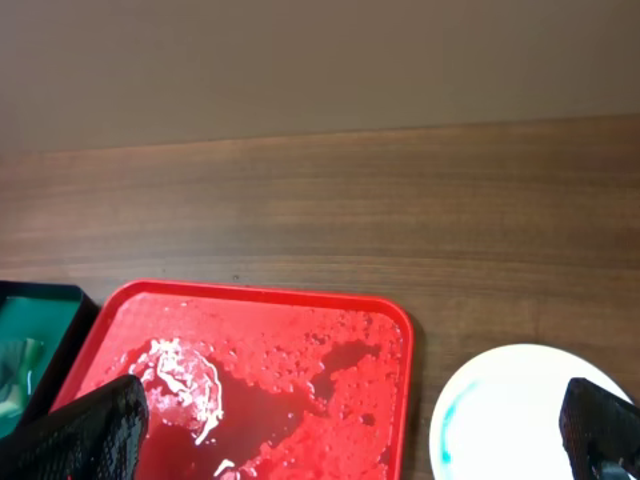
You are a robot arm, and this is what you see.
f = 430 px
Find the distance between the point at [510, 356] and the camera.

0.411 meters.

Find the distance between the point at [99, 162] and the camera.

0.802 meters.

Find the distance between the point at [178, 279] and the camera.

0.603 meters.

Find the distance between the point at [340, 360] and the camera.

0.477 meters.

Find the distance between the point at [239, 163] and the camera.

0.707 meters.

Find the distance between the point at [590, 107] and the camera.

0.572 meters.

